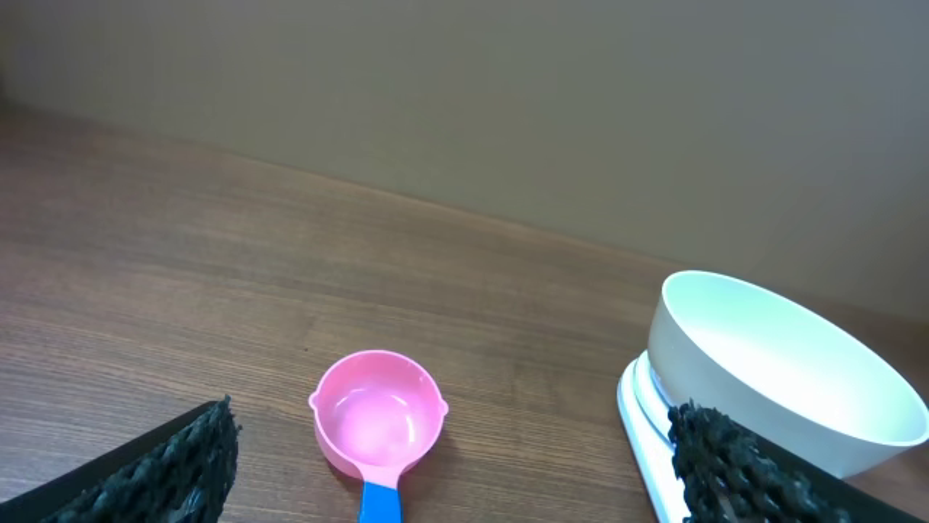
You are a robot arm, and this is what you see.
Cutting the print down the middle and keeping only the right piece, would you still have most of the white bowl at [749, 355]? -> yes
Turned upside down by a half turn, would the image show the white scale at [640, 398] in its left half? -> yes
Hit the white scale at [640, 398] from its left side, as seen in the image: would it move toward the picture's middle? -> no
